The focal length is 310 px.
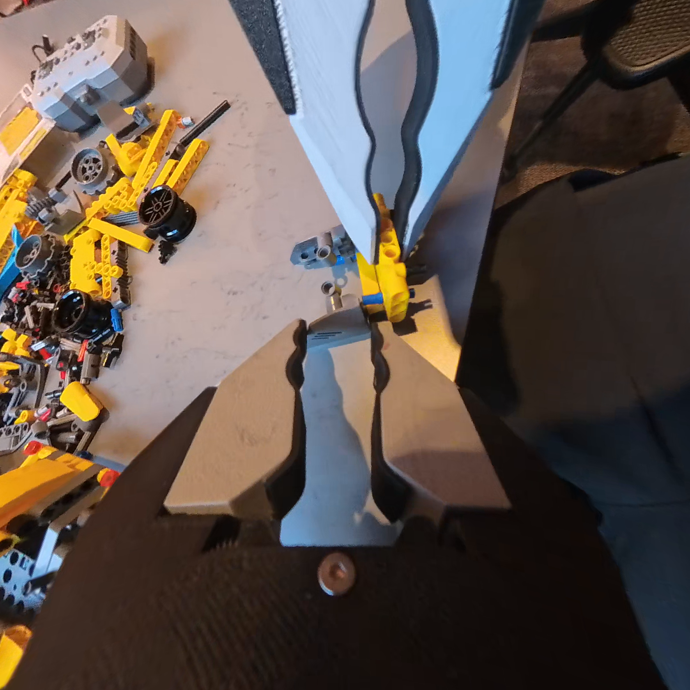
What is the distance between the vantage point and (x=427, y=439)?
3.03 inches

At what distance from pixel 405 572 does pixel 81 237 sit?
0.31 meters

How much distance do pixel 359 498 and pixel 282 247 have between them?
0.476ft

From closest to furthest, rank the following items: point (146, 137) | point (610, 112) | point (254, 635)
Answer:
1. point (254, 635)
2. point (146, 137)
3. point (610, 112)

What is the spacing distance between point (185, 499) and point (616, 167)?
111.7cm

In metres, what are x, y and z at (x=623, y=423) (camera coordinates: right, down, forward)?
(0.183, 0.052, 0.207)

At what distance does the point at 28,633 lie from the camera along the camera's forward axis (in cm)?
13.4

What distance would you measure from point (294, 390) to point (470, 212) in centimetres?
13.0

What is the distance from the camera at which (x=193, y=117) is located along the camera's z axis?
252 millimetres

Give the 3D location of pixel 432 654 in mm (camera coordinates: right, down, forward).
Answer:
(12, 41, 41)

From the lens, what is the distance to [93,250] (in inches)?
9.20

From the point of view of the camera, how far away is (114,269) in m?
0.22

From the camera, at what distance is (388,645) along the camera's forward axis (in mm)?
41

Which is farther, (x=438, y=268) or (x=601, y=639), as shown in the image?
(x=438, y=268)

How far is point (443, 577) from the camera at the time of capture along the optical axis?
48 millimetres

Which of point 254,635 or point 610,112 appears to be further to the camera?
point 610,112

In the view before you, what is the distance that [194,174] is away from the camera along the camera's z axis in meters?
0.23

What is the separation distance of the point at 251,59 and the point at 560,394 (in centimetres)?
34.3

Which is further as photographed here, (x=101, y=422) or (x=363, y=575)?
(x=101, y=422)

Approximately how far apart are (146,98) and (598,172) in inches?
16.29

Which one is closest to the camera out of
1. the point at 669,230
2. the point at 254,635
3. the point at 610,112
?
the point at 254,635

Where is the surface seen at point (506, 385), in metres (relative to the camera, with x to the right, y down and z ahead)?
(0.128, 0.032, 0.249)

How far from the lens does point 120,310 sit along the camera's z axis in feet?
0.72
